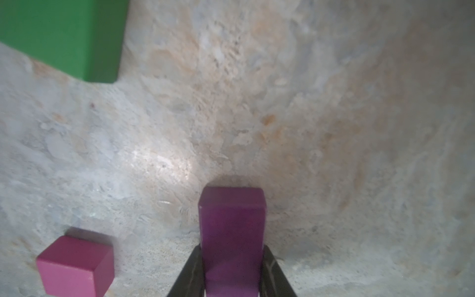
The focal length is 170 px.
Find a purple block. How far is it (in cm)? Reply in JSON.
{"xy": [231, 207], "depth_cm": 7.0}
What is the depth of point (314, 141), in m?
0.074
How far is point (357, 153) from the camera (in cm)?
7.5
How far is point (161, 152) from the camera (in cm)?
8.0
